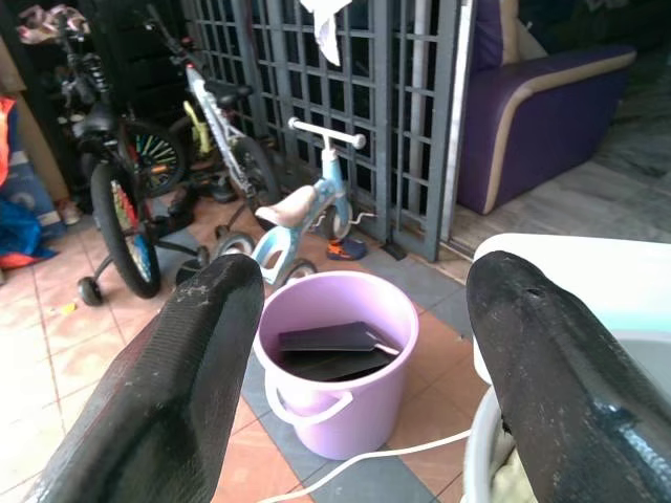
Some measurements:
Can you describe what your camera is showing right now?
Between two dark gripper fingers, a light purple bucket holding dark flat items stands on a tiled floor, with children's bikes, a metal grille and a purple sofa behind it.

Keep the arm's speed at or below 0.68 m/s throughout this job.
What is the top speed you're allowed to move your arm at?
0.68 m/s

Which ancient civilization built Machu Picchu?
The Inca civilization built Machu Picchu in the 15th century.

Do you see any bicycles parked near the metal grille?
Yes, there are.

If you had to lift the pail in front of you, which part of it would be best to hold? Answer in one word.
Handle

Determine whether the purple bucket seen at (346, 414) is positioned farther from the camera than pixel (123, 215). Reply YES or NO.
NO

